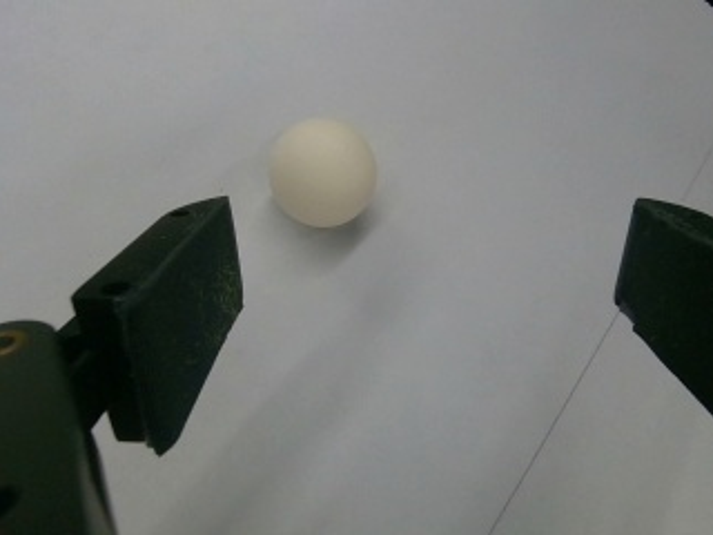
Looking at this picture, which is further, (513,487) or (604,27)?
(604,27)

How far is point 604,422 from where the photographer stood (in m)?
0.174

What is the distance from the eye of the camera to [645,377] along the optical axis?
0.185 meters

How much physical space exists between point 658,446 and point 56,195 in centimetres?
24.2

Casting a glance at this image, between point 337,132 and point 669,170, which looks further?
point 669,170

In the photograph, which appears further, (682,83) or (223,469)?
(682,83)

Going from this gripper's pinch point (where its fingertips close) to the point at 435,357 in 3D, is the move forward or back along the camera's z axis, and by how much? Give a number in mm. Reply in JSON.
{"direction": "forward", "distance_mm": 69}

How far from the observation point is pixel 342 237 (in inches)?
7.63

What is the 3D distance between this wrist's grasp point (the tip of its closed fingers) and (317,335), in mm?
78

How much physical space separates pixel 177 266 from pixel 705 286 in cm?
8.7

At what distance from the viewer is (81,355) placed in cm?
7.2

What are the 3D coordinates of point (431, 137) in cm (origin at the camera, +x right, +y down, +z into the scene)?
(3.6, -6.2, 22.6)

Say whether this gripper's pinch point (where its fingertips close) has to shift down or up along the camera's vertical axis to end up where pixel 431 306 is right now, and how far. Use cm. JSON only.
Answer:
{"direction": "down", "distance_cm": 2.0}

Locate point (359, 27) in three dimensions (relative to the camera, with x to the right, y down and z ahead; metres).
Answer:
(0.002, -0.126, 0.254)

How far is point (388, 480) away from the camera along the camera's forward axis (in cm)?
15.5

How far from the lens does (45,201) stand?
0.599 ft

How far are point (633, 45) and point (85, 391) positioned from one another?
0.349 metres

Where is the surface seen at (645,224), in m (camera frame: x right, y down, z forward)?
(0.056, -0.008, 0.089)

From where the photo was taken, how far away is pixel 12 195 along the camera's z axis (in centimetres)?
18.2

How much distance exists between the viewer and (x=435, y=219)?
0.205 m

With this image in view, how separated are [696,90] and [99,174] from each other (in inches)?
13.07

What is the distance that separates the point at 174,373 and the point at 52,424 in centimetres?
2.6

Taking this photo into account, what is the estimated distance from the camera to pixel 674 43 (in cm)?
30.3

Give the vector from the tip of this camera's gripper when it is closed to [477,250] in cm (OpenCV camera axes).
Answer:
(3.7, -0.2, 9.4)

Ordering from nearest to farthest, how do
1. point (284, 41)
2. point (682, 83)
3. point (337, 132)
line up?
point (337, 132) → point (284, 41) → point (682, 83)

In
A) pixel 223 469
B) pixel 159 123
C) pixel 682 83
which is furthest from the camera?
pixel 682 83

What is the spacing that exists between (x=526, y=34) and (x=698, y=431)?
230mm
